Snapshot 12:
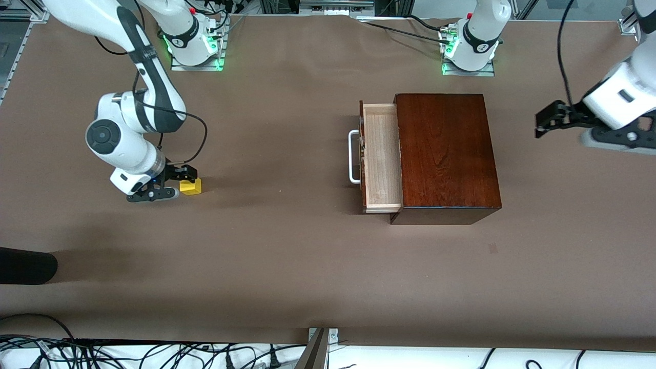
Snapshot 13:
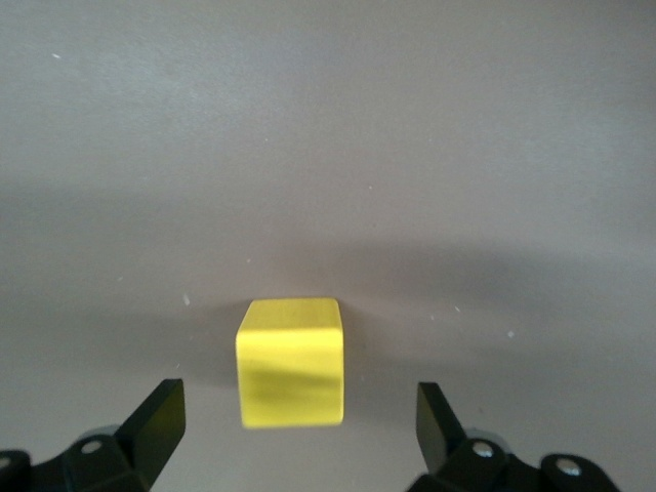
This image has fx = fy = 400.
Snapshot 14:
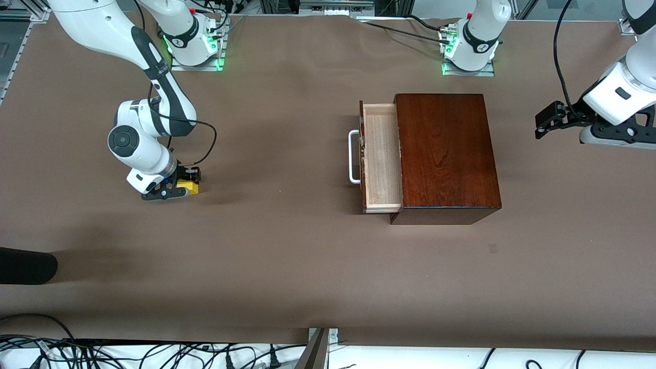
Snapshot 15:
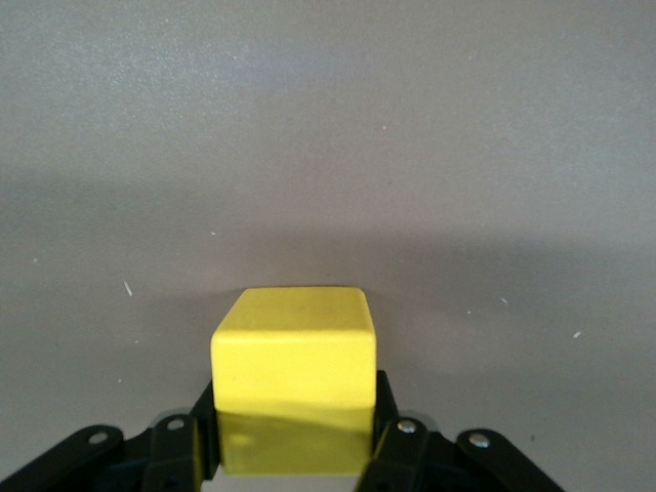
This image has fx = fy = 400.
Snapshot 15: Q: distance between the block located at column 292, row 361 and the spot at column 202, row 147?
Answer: Best guess: 0.088m.
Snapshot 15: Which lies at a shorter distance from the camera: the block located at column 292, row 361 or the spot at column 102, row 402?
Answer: The block located at column 292, row 361, I think.
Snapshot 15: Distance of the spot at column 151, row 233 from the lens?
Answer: 0.158m or so.
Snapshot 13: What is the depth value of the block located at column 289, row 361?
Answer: I'd say 0.182m.
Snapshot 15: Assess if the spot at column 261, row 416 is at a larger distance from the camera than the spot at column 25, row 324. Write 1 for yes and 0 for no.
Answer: 0
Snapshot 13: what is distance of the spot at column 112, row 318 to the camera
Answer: Roughly 0.229m.
